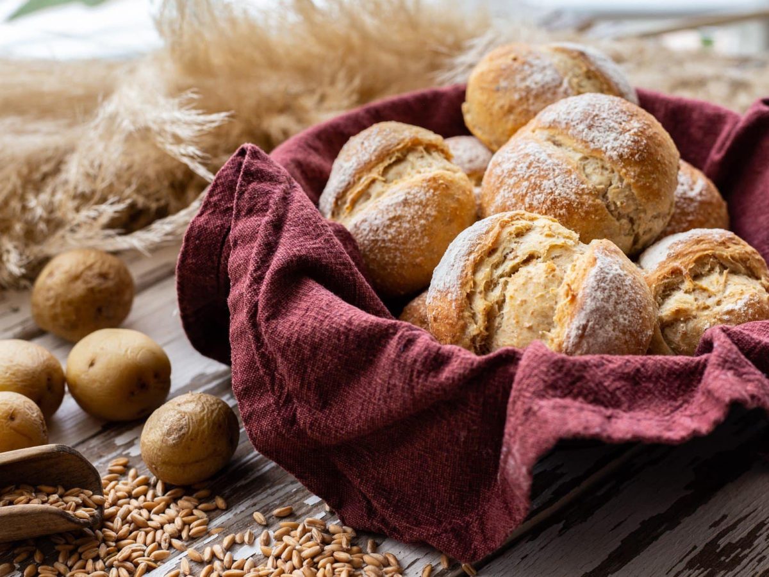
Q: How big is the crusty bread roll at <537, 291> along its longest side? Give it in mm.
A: 84 mm
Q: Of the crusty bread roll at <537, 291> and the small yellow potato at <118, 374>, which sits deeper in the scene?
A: the small yellow potato
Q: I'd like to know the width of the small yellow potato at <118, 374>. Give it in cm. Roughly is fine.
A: 4 cm
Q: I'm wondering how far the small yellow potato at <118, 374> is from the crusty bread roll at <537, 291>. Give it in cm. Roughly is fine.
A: 19 cm
